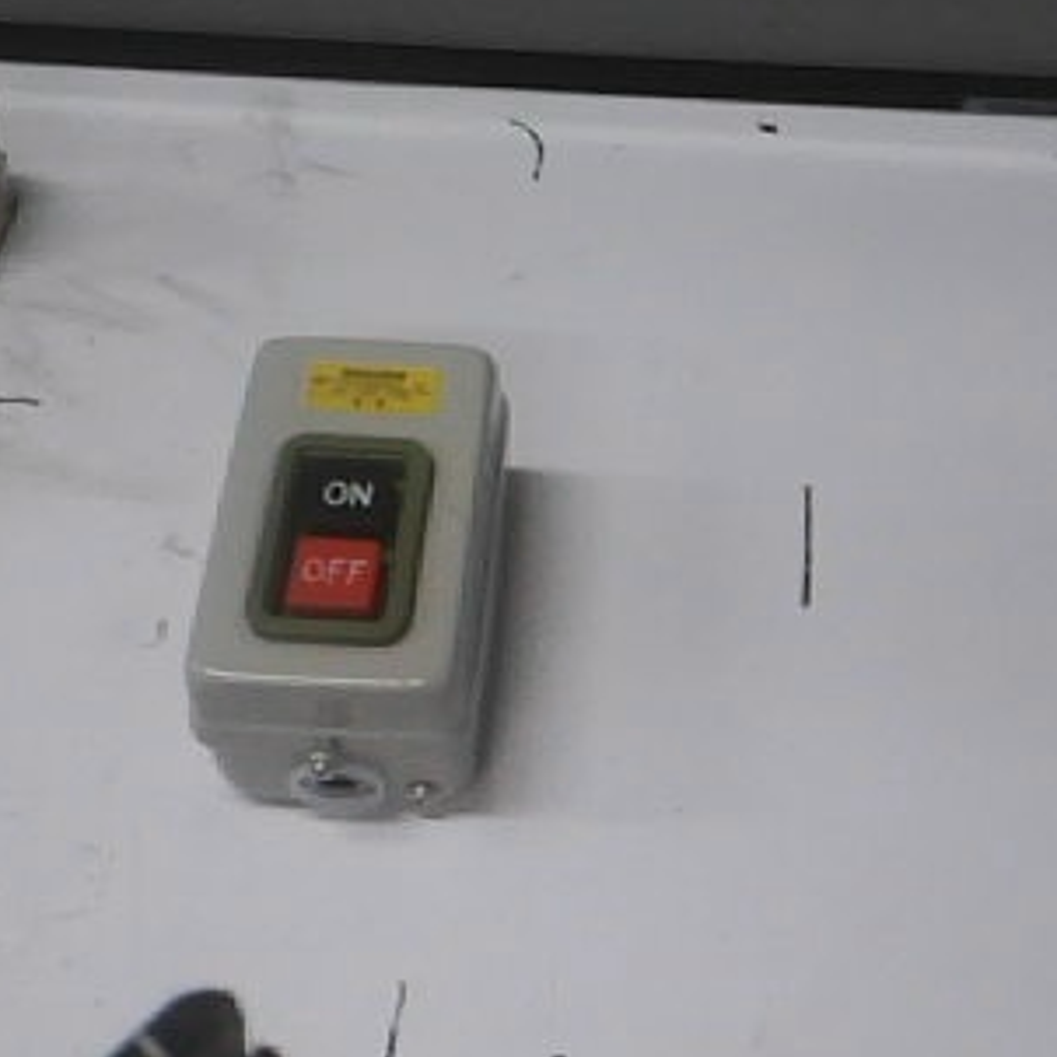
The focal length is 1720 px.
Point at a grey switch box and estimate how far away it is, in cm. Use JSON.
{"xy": [337, 663], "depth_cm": 34.4}
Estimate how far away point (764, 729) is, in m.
0.40
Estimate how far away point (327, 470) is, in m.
0.37
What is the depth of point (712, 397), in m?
0.45
